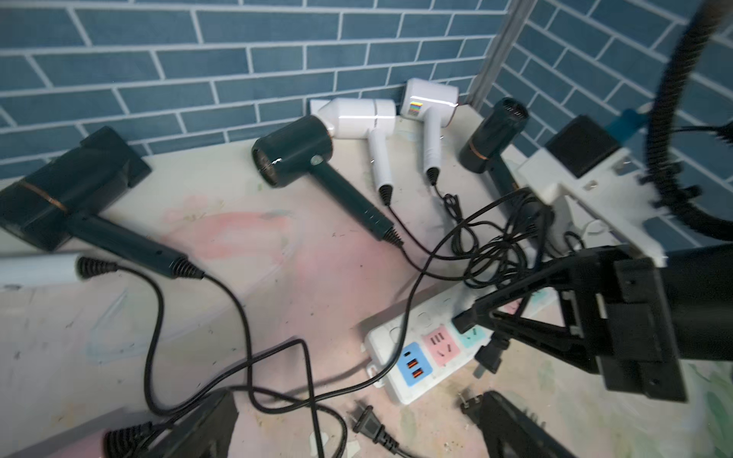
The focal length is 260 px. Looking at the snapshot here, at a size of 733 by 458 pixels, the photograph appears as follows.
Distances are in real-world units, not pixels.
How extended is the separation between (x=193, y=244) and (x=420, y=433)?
0.34 m

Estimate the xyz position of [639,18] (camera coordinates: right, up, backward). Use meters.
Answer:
(0.461, 0.347, -0.423)

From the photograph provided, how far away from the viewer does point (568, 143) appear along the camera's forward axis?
0.15 metres

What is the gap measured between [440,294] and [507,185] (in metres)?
0.26

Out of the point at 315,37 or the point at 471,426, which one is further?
the point at 315,37

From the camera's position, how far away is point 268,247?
13.89 inches

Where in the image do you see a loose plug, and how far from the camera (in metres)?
(368, 427), 0.256 metres

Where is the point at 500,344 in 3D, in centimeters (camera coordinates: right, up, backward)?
(10.9, -7.2, -19.6)

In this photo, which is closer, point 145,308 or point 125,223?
point 145,308

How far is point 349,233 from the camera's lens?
38.8cm

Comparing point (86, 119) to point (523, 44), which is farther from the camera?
point (523, 44)

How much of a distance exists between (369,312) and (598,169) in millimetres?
253

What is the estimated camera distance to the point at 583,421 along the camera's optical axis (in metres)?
0.31

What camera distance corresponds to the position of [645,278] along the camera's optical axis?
4.55 inches

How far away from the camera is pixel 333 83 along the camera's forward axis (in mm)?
486

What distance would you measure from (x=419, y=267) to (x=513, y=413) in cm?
30.4

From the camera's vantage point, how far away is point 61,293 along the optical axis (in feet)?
0.92

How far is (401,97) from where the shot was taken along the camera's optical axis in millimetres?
572
